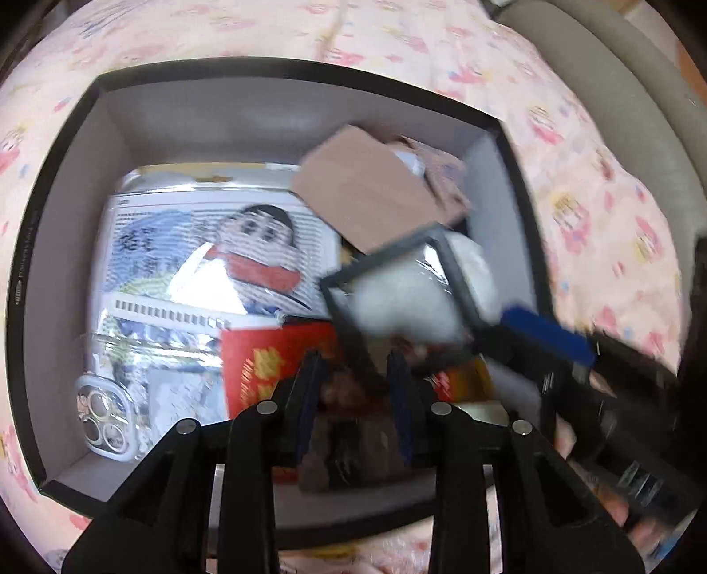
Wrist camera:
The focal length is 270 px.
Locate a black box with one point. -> (266,69)
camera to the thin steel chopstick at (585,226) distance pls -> The camera can't see the thin steel chopstick from here.
